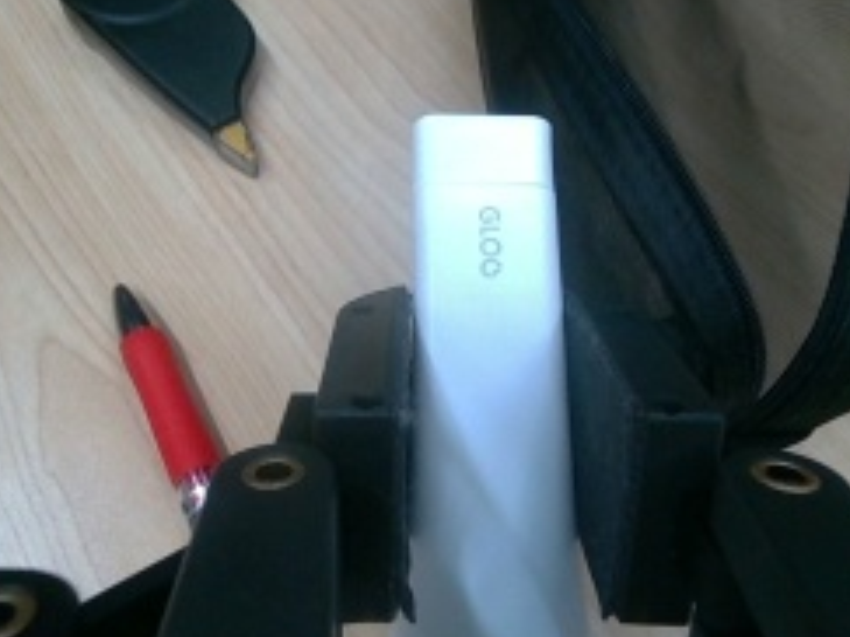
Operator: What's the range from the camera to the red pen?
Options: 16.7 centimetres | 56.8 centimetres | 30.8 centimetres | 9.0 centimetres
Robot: 16.7 centimetres
